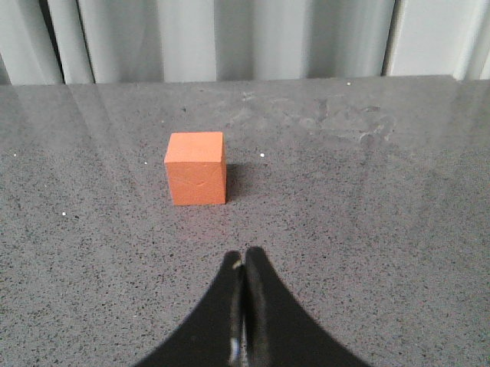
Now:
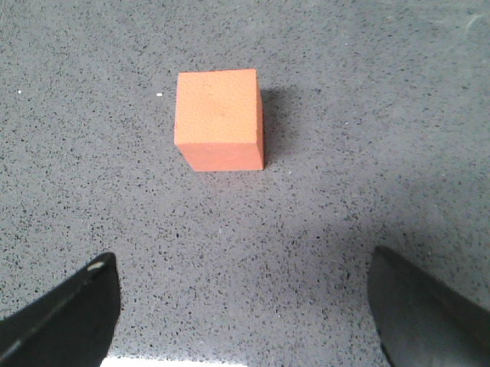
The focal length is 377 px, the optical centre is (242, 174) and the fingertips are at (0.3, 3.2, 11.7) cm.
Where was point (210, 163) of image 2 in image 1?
[186, 191]
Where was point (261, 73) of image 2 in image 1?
[227, 156]
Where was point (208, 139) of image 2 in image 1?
[187, 160]
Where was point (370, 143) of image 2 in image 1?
[302, 190]
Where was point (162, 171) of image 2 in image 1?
[147, 205]
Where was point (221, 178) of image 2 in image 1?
[193, 209]
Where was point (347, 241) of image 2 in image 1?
[287, 242]
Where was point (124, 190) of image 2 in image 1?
[114, 217]
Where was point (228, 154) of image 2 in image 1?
[200, 178]
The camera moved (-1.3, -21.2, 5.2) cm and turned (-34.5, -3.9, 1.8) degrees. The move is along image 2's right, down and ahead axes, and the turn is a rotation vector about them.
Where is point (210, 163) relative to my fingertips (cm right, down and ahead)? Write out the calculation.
In image 1: (186, 191)
Lens distortion: small
Without the rotation = (186, 191) rotated by (34.5, 3.9, -1.8) degrees = (202, -58)
Parallax in y = -58 − 163 = -221 px
Pixels from centre = -58 − 174 = -232 px
Depth = (focal length × move down − pixels from centre × move ahead) ÷ parallax = (377 × (-21.2) − (-232) × 5.2) ÷ (-221) = (-7992.4 − (-1206.4)) ÷ (-221) = -6786 ÷ (-221) = 30.7 cm
Right of the camera = (x − centre x) × depth ÷ focal length = (210 − 242) × 30.7 ÷ 377 = -2.6 cm
Down from the camera = (y − centre y) × depth ÷ focal length = (163 − 174) × 30.7 ÷ 377 = -0.9 cm
Offset = (right, down, depth) − fingertips = (-2.6, -0.9, 30.7) − (0.3, 3.2, 11.7) = (-2.9, -4.1, 19.0) cm
Between the fingers? no
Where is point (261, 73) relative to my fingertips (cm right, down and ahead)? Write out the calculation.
In image 1: (227, 156)
Lens distortion: small
Without the rotation = (227, 156) rotated by (34.5, 3.9, -1.8) degrees = (248, -112)
Parallax in y = -112 − 73 = -185 px
Pixels from centre = -112 − 174 = -286 px
Depth = (focal length × move down − pixels from centre × move ahead) ÷ parallax = (377 × (-21.2) − (-286) × 5.2) ÷ (-185) = (-7992.4 − (-1487.2)) ÷ (-185) = -6505.2 ÷ (-185) = 35.2 cm
Right of the camera = (x − centre x) × depth ÷ focal length = (261 − 242) × 35.2 ÷ 377 = 1.8 cm
Down from the camera = (y − centre y) × depth ÷ focal length = (73 − 174) × 35.2 ÷ 377 = -9.4 cm
Offset = (right, down, depth) − fingertips = (1.8, -9.4, 35.2) − (0.3, 3.2, 11.7) = (1.5, -12.6, 23.5) cm
Between the fingers? no
